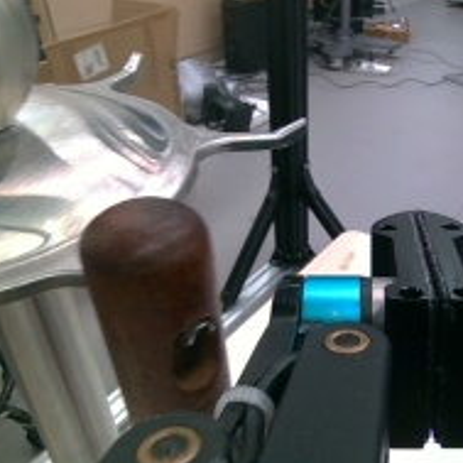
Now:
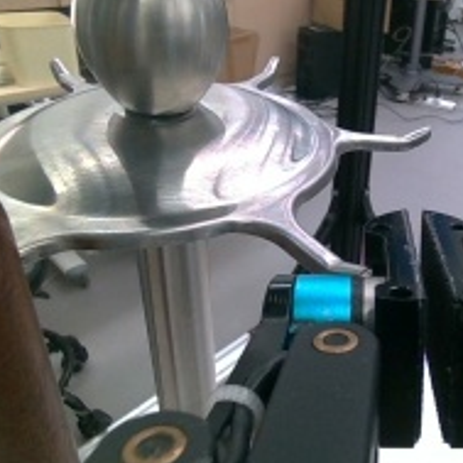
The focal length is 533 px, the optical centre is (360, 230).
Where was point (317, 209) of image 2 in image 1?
[257, 189]
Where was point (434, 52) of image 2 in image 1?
[365, 15]
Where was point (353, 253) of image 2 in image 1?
[299, 230]
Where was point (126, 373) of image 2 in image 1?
hidden
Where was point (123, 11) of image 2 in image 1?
out of view
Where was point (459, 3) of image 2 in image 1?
out of view
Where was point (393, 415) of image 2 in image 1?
on the gripper
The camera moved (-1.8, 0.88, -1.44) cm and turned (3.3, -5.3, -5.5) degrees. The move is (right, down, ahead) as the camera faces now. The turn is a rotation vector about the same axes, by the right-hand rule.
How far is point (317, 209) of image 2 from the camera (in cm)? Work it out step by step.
In image 1: (257, 189)
Lens distortion: small
With the camera's turn undone = (257, 189) rotated by (-3.3, 5.3, 5.5) degrees = (310, 213)
Parallax in x = 310 - 317 = -7 px, too small to triangulate
Depth by eye ~ 222.9 cm
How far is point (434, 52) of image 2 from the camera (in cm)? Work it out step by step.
In image 1: (365, 15)
Lens distortion: small
With the camera's turn undone = (365, 15) rotated by (-3.3, 5.3, 5.5) degrees = (433, 52)
Parallax in x = 433 - 434 = -1 px, too small to triangulate
Depth by eye ~ 407.7 cm
